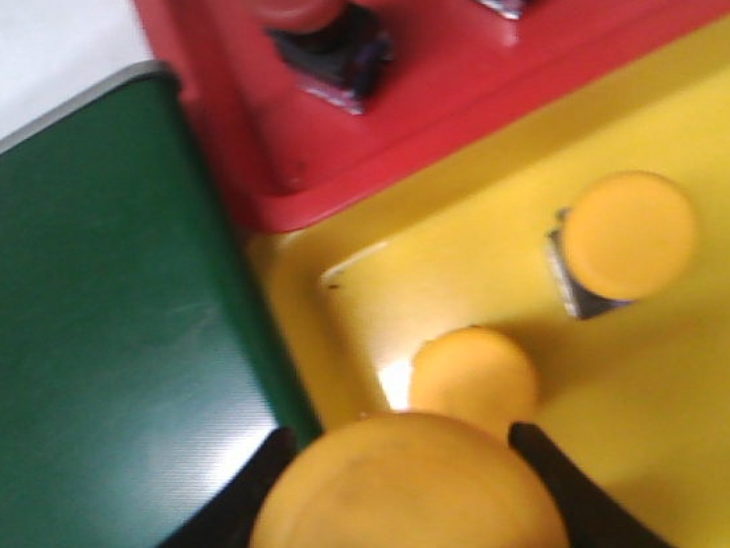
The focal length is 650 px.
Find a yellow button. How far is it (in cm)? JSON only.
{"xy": [630, 234], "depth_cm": 18.8}
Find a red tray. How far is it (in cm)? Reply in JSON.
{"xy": [294, 159], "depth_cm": 28.2}
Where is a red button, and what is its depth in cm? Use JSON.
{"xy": [288, 20], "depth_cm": 21.3}
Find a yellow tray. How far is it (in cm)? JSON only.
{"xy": [688, 395], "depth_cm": 25.3}
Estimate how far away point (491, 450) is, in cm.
8.4
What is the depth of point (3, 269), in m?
0.226
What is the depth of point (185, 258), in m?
0.217
